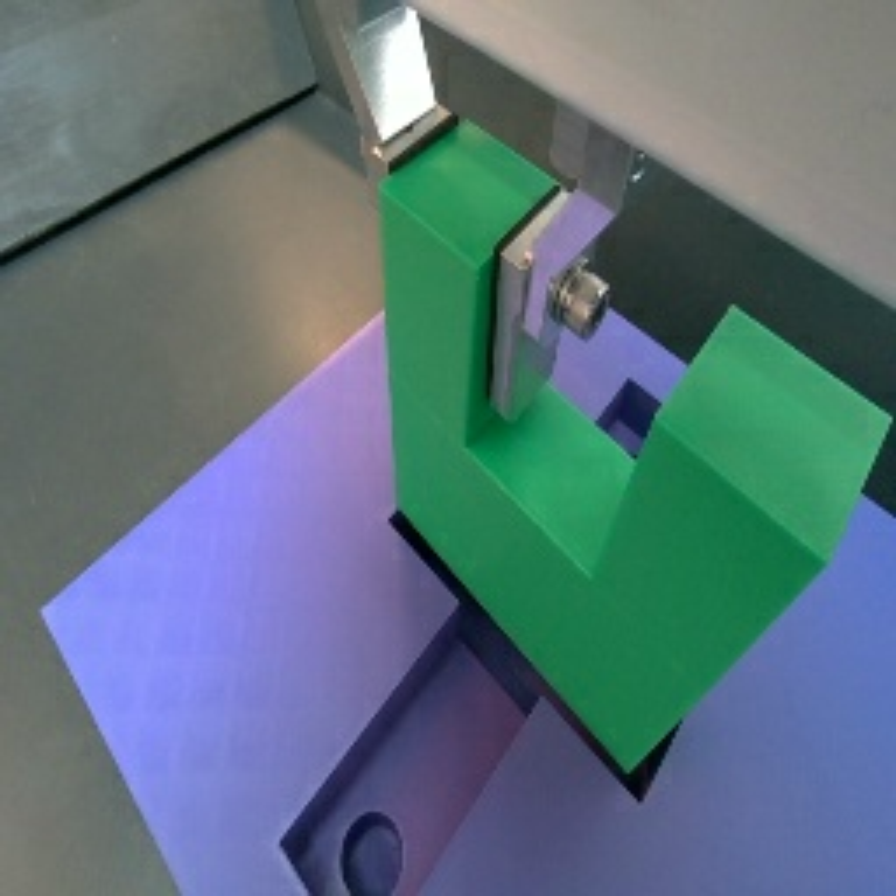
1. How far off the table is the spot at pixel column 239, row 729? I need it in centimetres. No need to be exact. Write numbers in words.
five centimetres
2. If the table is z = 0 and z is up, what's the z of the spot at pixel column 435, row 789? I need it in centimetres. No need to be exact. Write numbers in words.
three centimetres
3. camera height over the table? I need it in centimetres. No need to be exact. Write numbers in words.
twenty-two centimetres
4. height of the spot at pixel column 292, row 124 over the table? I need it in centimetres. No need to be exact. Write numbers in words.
zero centimetres
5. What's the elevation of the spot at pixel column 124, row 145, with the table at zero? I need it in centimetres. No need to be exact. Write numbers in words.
two centimetres
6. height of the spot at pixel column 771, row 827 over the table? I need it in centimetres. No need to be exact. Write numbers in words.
five centimetres
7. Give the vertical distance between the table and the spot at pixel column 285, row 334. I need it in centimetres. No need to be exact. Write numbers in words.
zero centimetres
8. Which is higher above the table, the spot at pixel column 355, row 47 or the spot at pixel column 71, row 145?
the spot at pixel column 355, row 47
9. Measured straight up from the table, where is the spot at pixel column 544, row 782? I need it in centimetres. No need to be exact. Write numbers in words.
five centimetres
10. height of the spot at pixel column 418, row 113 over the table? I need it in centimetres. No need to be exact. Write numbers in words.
fifteen centimetres
